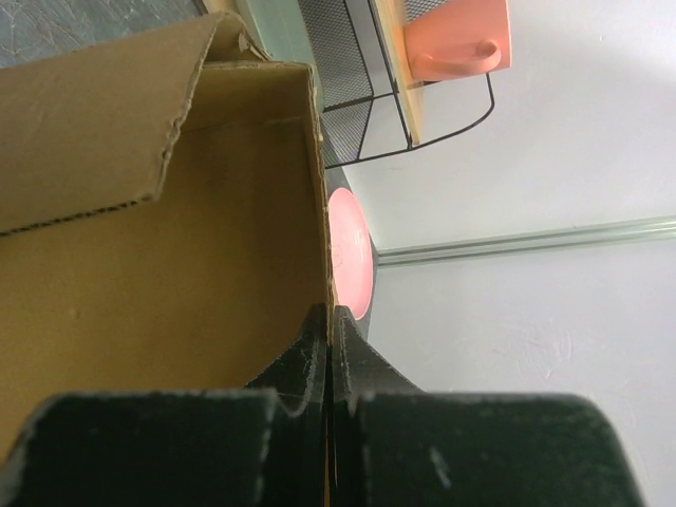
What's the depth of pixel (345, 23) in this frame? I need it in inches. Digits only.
21.9
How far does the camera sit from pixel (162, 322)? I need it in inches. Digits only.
6.3
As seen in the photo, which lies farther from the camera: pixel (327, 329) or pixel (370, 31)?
pixel (370, 31)
